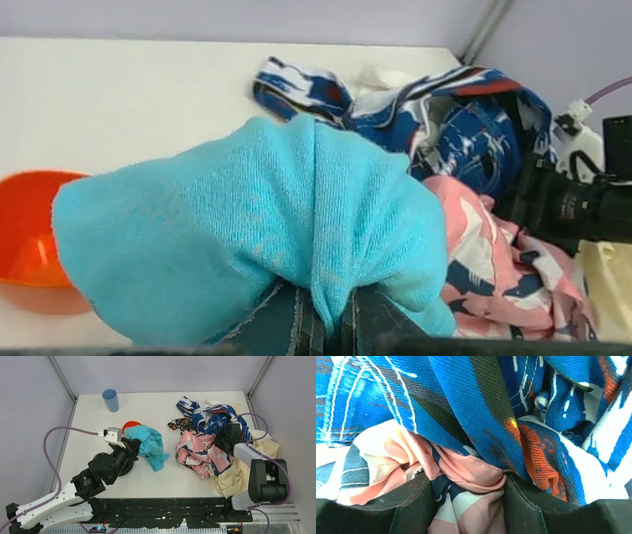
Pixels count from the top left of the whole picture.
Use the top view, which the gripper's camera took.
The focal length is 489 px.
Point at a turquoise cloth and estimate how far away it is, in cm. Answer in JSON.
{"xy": [253, 219], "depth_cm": 11.1}
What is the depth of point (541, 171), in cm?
50.6
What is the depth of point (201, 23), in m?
0.689
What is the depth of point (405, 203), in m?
0.127
